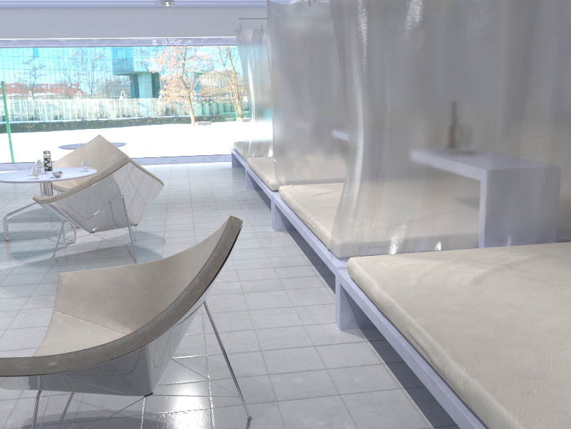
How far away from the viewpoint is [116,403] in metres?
2.37

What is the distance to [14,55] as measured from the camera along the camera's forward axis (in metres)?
10.8

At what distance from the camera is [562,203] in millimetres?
3149

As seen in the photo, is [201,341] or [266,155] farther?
[266,155]

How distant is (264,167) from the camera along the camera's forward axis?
6.15 metres

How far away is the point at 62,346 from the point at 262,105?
17.6ft

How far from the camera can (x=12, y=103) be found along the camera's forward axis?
11.0 metres

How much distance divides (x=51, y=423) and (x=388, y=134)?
1.91 meters

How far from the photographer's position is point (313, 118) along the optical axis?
16.6 ft

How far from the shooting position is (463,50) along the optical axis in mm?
2920

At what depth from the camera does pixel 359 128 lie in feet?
9.60

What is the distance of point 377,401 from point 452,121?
1.41 meters

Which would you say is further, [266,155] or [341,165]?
[266,155]

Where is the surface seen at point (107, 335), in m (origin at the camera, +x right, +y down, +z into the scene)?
(-0.67, 0.45, 2.29)

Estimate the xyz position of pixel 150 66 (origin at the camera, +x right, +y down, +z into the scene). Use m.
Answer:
(-2.49, -2.73, 11.25)

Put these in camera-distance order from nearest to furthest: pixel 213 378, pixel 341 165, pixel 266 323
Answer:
pixel 213 378
pixel 266 323
pixel 341 165

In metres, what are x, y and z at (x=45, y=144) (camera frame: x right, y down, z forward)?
(-4.42, -1.29, 11.22)

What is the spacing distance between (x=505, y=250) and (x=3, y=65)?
10.4 meters

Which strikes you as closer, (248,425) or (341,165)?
(248,425)

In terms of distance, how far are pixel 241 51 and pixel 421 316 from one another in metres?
5.51

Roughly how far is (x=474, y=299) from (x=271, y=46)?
10.6 ft

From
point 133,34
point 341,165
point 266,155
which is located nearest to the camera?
point 341,165

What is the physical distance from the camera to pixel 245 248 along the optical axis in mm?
4620
